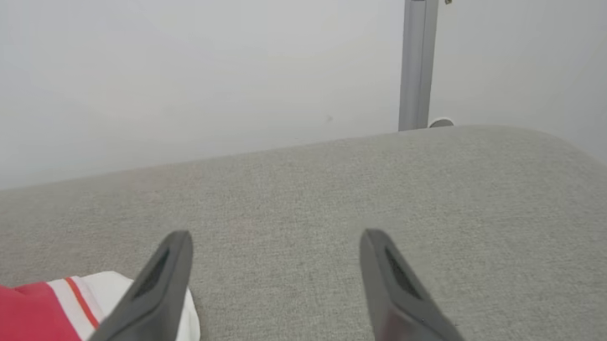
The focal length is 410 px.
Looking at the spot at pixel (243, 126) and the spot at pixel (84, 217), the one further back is the spot at pixel (243, 126).
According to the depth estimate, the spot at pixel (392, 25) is 56.0cm from the camera.
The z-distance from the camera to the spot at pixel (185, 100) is 56.0cm.
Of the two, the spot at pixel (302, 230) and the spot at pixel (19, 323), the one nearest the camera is the spot at pixel (19, 323).
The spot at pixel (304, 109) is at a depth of 60.0cm.
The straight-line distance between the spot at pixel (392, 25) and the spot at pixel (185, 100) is 29.3cm.
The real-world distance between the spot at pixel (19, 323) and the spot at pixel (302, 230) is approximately 18.8cm.
